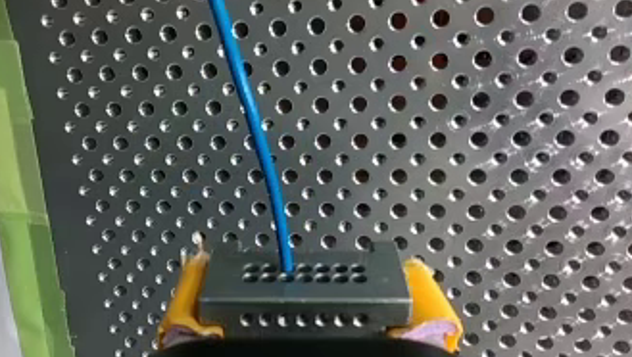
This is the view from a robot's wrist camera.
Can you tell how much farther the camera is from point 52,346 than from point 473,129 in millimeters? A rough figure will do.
104mm
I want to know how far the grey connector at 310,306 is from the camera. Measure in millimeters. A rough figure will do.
106mm
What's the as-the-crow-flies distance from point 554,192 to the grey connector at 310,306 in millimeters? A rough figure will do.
233mm
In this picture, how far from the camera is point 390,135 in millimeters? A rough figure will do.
308mm
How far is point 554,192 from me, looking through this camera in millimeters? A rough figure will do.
303mm
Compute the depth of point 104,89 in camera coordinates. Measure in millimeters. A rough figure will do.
326mm
